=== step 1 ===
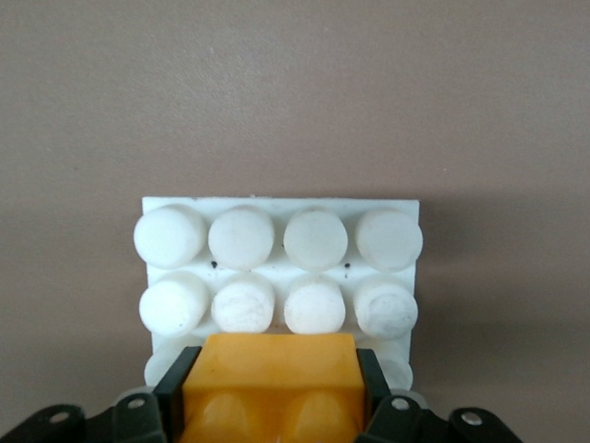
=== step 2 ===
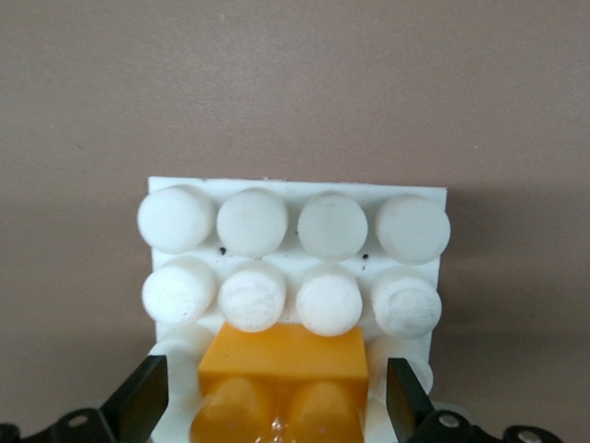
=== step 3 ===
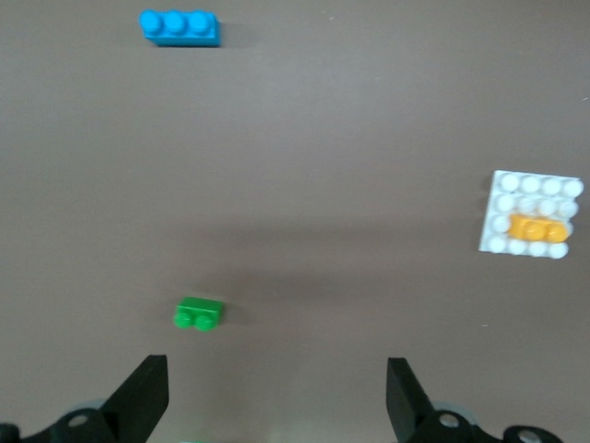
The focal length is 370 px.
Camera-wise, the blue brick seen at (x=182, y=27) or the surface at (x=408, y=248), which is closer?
blue brick seen at (x=182, y=27)

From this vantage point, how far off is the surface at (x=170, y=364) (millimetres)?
640

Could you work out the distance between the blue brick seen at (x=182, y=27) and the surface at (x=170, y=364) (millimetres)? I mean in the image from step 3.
526

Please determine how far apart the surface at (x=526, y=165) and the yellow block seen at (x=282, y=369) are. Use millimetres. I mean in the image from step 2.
132

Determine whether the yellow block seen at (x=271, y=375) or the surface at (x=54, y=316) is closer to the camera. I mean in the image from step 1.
yellow block seen at (x=271, y=375)

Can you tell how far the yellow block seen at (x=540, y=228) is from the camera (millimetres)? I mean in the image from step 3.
529

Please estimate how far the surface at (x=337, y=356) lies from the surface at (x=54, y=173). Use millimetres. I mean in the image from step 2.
148

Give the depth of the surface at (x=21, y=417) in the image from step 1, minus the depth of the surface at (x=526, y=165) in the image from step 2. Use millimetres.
43

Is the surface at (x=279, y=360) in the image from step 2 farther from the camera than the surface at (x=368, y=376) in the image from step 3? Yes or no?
No.

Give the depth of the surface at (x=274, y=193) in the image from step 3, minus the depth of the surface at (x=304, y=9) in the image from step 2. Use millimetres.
422

